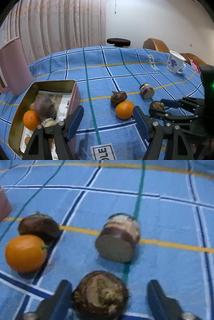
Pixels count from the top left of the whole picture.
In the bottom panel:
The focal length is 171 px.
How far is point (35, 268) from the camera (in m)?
0.143
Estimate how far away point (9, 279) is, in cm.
14.3
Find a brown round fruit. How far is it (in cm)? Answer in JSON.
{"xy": [101, 296], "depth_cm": 10.9}
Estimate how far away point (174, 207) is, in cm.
19.8
